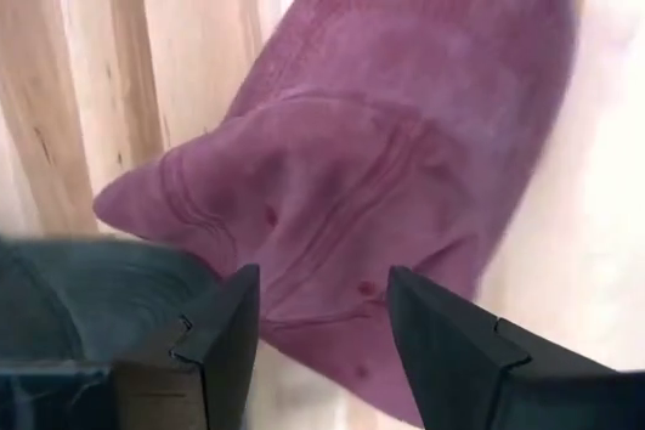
Please estimate the fingertips' distance from the hat located at (384, 158). In m, please. Return JSON. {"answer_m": 0.064}
